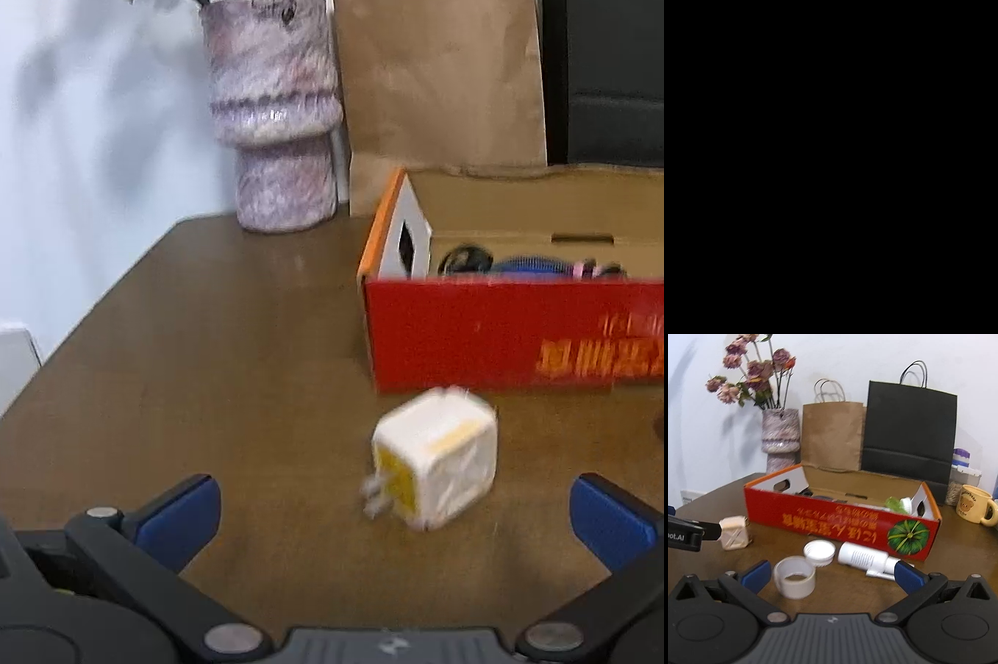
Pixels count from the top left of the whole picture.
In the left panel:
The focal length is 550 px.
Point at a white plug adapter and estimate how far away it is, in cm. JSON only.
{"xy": [437, 467], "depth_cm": 20.3}
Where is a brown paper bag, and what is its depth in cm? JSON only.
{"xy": [437, 73], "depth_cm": 49.8}
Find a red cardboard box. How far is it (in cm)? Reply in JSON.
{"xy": [620, 338], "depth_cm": 26.8}
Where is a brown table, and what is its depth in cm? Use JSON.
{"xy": [222, 322], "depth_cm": 38.8}
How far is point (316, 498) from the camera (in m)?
0.240
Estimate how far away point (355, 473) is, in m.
0.253
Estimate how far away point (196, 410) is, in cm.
30.2
